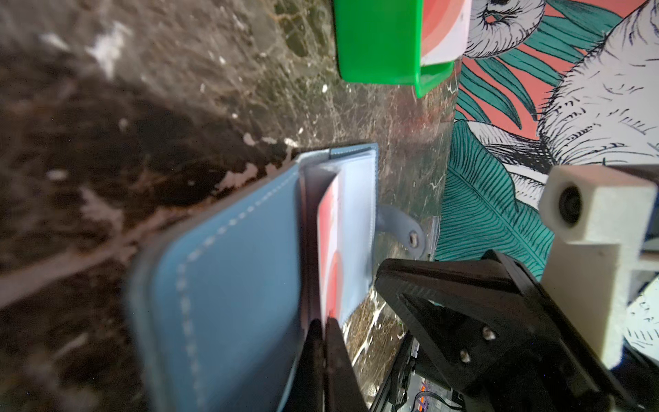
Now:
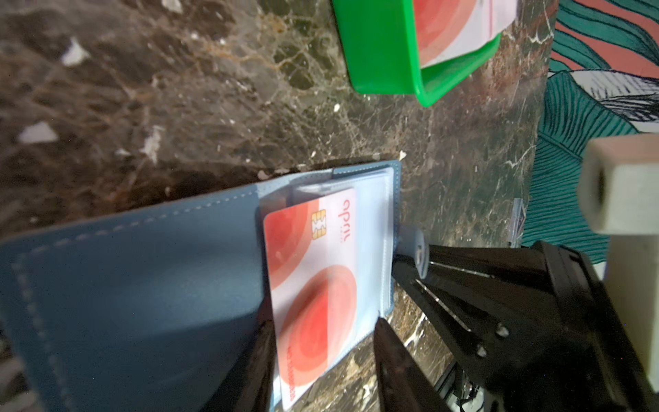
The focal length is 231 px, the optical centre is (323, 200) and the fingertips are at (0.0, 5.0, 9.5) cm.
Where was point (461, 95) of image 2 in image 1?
[410, 115]
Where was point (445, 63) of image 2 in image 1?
[427, 66]
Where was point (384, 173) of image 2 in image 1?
[368, 155]
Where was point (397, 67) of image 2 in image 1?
[395, 55]
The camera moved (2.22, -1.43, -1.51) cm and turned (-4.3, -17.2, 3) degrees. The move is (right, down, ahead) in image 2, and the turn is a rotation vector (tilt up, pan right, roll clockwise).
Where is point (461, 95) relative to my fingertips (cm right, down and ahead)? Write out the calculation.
In image 1: (410, 115)
Lens distortion: small
With the camera's turn undone = (410, 115) rotated by (4.3, 17.2, -3) degrees = (501, 69)
Shift in x = 501 - 461 = 40 px
Pixels from centre = 501 - 323 = 178 px
Depth = (focal length · move right - pixels from centre · move ahead) / shift = (231 · 2.22 - 178 · (-1.51)) / 40 = (512.82 - (-268.78)) / 40 = 781.6 / 40 = 19.5 cm
Right of the camera ≈ 11.7 cm
Down from the camera ≈ -8.4 cm
From the fingertips = (right, down, depth) - fingertips = (11.7, -8.4, 19.5) - (0.0, 5.0, 9.5) = (11.7, -13.4, 10.0) cm
Between the fingers? no
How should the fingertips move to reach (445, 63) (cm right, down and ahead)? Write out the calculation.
In image 1: (427, 66)
Lens distortion: small
With the camera's turn undone = (427, 66) rotated by (4.3, 17.2, -3) degrees = (526, -1)
Shift in x = 526 - 445 = 81 px
Pixels from centre = 526 - 323 = 203 px
Depth = (focal length · move right - pixels from centre · move ahead) / shift = (231 · 2.22 - 203 · (-1.51)) / 81 = (512.82 - (-306.53)) / 81 = 819.35 / 81 = 10.1 cm
Right of the camera ≈ 5.4 cm
Down from the camera ≈ -5.6 cm
From the fingertips = (right, down, depth) - fingertips = (5.4, -5.6, 10.1) - (0.0, 5.0, 9.5) = (5.4, -10.6, 0.6) cm
Between the fingers? no
